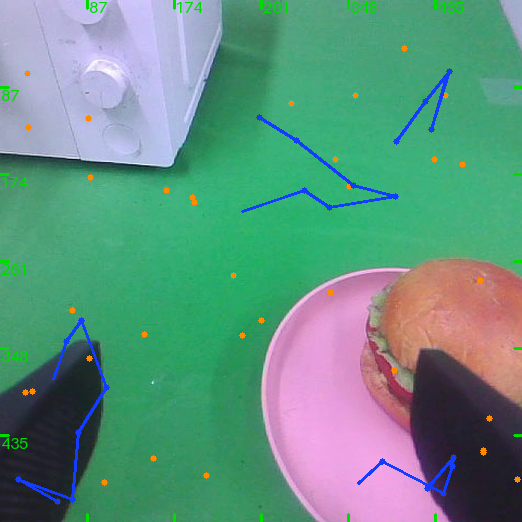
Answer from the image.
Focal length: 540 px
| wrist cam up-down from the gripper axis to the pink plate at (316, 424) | down: 7 in |
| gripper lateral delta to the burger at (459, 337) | right: 5 in |
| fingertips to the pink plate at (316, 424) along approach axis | 8 in |
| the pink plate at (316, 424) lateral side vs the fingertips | right |
